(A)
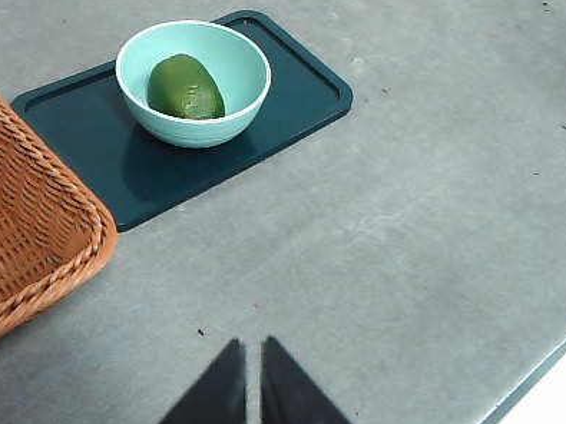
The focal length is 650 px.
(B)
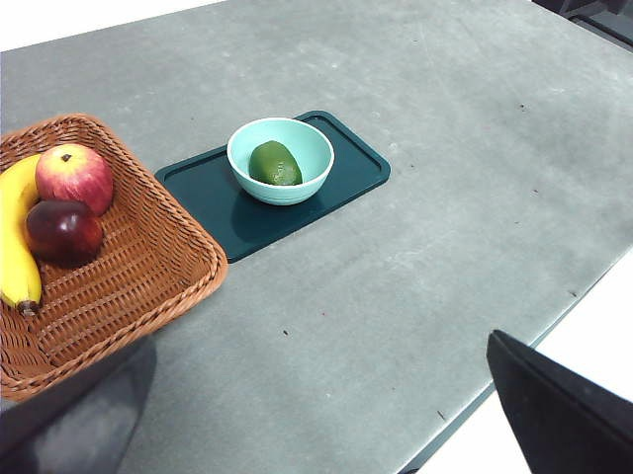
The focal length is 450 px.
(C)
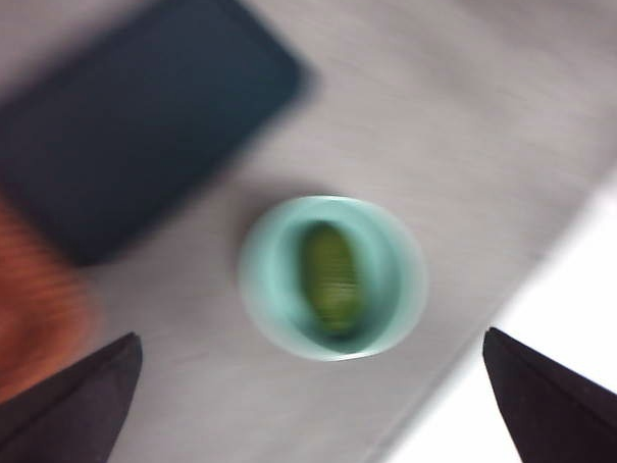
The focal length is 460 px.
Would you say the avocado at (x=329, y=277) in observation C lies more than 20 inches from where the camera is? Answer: no
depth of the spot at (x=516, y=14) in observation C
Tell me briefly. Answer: Close to 19.0 inches.
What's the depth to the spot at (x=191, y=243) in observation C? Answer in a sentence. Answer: I'd say 15.3 inches.
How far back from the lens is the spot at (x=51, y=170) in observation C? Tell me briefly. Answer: Maybe 15.1 inches.
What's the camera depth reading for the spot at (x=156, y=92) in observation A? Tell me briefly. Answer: Somewhere near 20.1 inches.
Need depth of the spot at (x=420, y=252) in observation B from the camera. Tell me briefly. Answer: Maybe 20.2 inches.
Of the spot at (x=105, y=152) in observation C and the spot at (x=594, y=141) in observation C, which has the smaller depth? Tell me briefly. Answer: The spot at (x=105, y=152) in observation C.
